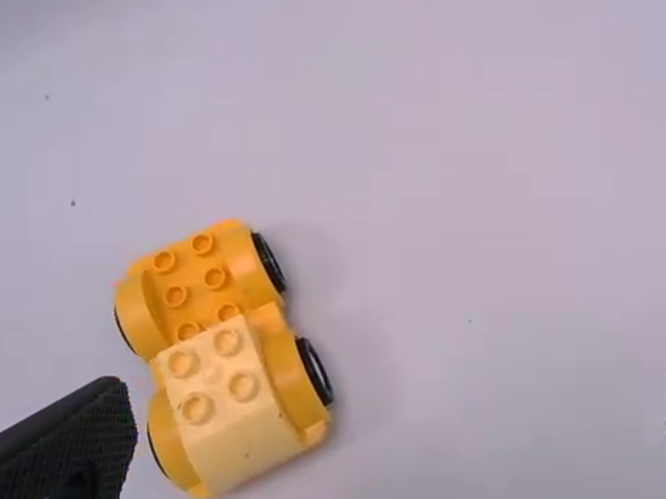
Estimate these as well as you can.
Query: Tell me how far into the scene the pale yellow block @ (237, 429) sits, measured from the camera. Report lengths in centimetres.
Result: 17 centimetres.
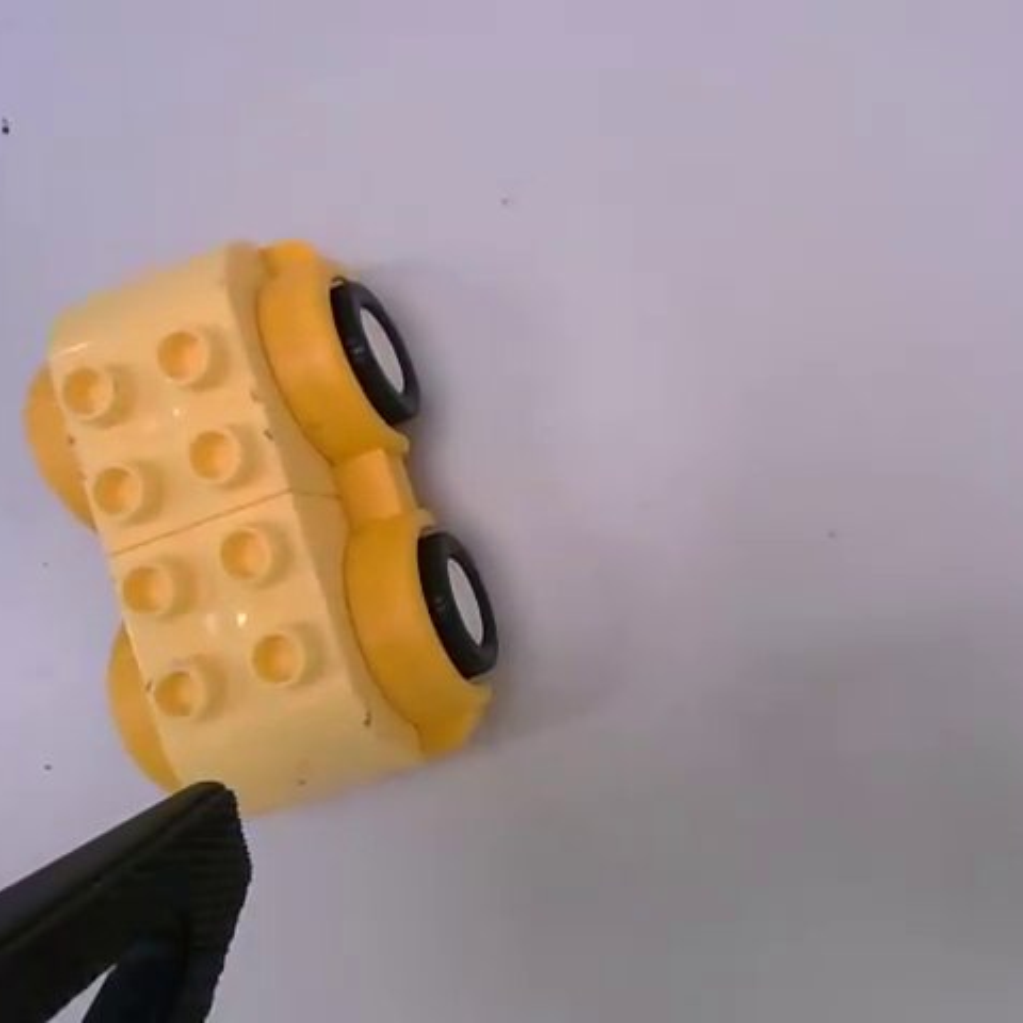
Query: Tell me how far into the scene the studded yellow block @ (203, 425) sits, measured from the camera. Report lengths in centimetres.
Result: 13 centimetres.
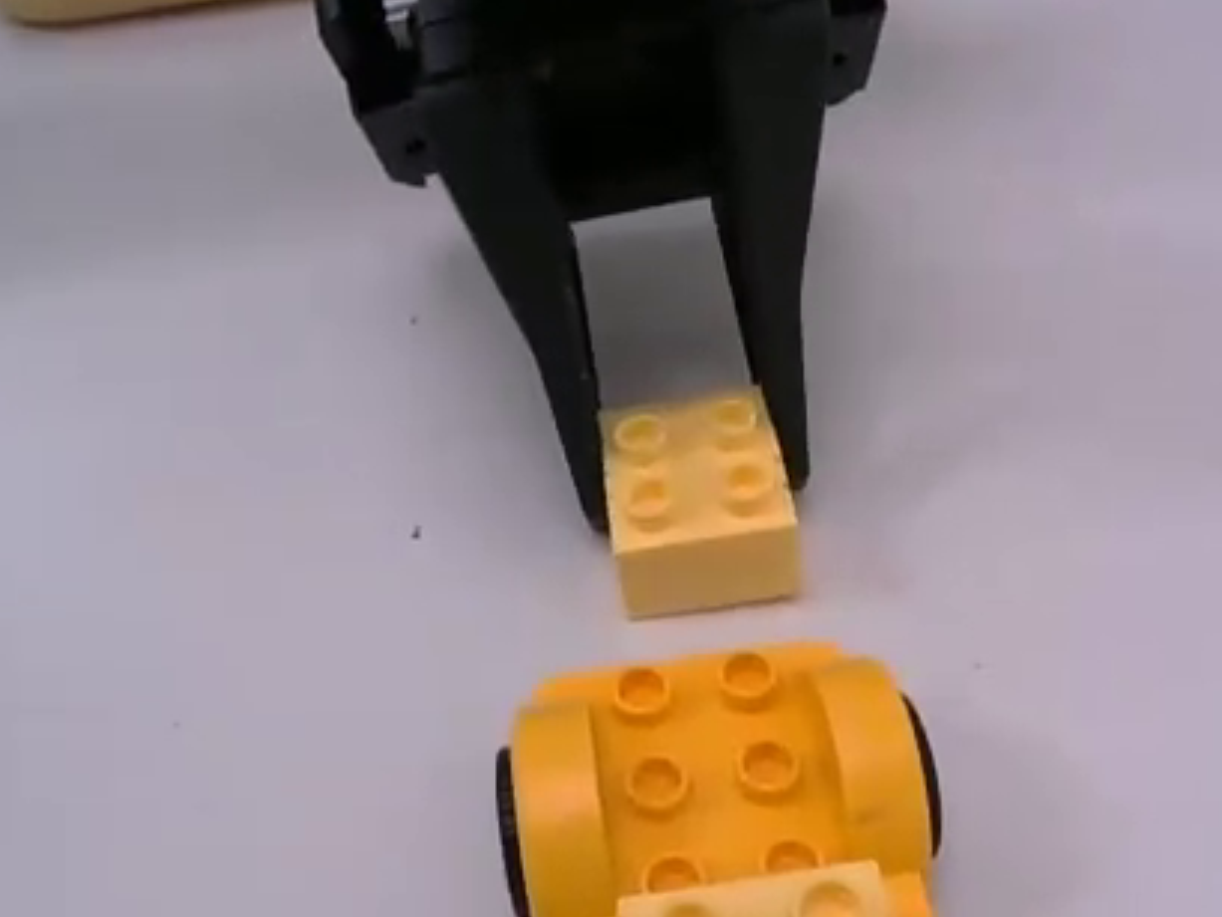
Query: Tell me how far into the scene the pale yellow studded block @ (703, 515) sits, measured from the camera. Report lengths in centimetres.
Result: 20 centimetres.
